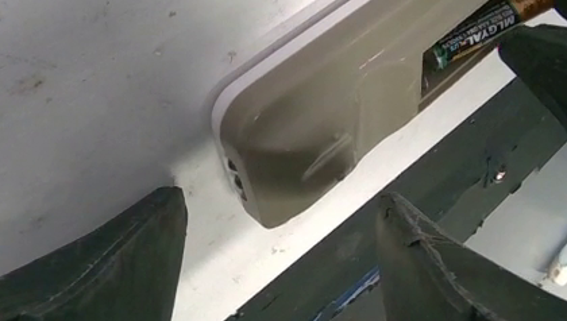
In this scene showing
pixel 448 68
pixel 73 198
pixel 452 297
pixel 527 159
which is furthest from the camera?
pixel 527 159

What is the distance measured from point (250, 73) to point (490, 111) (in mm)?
181

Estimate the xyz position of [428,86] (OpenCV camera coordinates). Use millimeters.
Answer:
(43, -22, 172)

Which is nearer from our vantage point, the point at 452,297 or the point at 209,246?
the point at 452,297

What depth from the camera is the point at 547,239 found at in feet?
1.990

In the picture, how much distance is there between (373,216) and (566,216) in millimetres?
455

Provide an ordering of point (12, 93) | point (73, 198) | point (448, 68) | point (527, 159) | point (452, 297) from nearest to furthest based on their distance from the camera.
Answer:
point (452, 297), point (12, 93), point (73, 198), point (448, 68), point (527, 159)

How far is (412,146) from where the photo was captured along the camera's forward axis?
0.790ft

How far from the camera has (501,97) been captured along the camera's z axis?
28.3 cm

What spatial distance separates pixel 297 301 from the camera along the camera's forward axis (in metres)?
0.246

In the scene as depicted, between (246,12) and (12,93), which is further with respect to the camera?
(246,12)

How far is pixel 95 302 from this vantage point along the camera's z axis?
0.089 metres

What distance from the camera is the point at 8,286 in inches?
3.39

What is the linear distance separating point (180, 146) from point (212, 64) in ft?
0.073

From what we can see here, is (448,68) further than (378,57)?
Yes

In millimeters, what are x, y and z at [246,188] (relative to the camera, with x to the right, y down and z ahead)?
(-9, 7, 148)

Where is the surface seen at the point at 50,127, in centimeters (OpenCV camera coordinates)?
(-4.6, -0.7, 11.6)

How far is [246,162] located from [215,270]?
61 mm

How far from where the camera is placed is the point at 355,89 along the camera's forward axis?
0.145 m

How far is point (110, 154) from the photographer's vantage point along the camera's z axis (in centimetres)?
13.0

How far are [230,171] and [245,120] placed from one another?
0.021 m

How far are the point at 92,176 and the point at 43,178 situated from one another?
0.011 meters

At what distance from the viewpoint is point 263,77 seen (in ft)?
0.451
